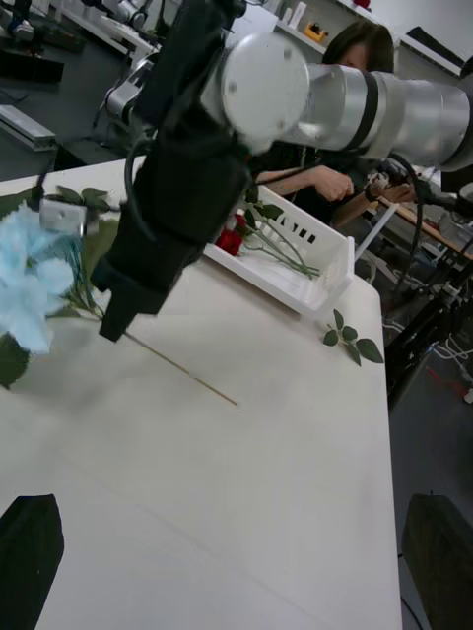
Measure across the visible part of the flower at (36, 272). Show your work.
Actual span ≈ 11.6 cm
Opposite edges: (36, 214), (36, 351)
Apparent span = 351 - 214 = 137 px
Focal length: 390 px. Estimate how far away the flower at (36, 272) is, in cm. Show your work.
Depth = focal length * actual span / apparent span = 390 * 11.6 / 137 = 33.0 cm
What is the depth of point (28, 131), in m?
2.346
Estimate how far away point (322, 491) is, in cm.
44.2
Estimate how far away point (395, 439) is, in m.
1.858
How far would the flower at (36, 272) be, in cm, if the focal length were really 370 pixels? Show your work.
Depth = focal length * actual span / apparent span = 370 * 11.6 / 137 = 31.3 cm
